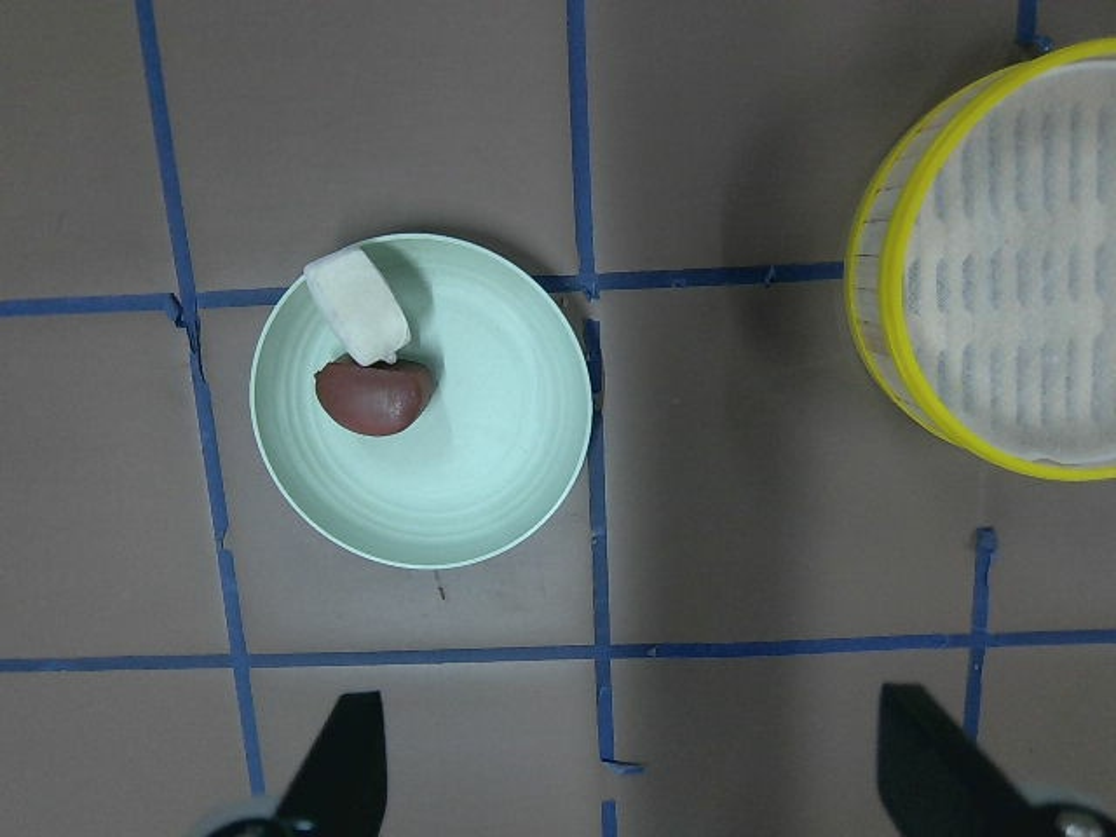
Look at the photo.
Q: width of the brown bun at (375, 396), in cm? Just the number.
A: 3.8
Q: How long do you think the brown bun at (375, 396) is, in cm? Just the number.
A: 6.2
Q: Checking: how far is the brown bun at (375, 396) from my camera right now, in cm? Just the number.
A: 45.2
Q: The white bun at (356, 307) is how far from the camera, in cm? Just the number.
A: 43.8
